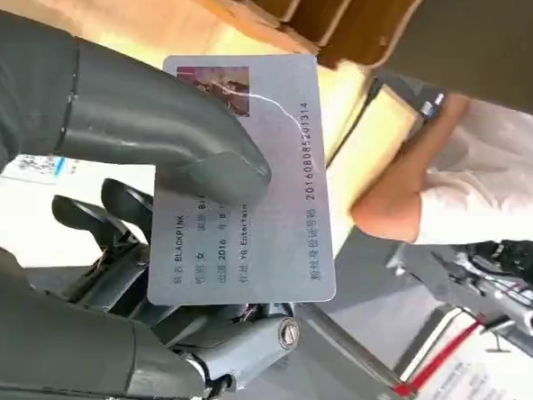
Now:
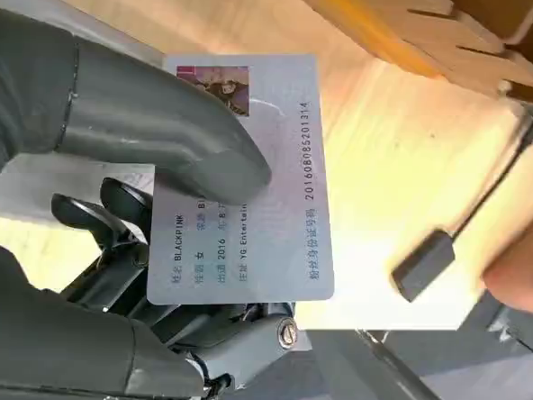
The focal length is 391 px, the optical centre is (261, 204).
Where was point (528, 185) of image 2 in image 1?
[381, 132]
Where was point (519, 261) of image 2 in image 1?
[377, 197]
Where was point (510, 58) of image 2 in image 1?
[286, 31]
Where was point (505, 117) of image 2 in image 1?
[354, 74]
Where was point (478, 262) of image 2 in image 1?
[345, 199]
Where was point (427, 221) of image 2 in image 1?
hidden
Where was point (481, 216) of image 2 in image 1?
[342, 160]
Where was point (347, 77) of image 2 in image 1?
[202, 39]
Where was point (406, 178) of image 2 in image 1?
hidden
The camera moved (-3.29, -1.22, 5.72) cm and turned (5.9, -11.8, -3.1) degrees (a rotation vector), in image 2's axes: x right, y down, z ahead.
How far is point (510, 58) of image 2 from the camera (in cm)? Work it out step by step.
Match in image 1: (286, 31)
Lens distortion: small
Corrected for the turn = (286, 31) rotated by (-5.9, 11.8, 3.1) degrees = (375, 76)
Shift in x = 375 − 510 = -135 px
Pixels from centre = 375 − 261 = 114 px
Depth = (focal length × move right − pixels from centre × move ahead) / shift = (391 × (-3.29) − 114 × 5.72) / (-135) = (-1286.39 − 652.08) / (-135) = -1938.47 / (-135) = 14.4 cm
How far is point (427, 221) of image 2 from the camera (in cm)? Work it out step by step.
Match in image 1: hidden, so can't triangulate
Estimated depth ≈ 39.2 cm
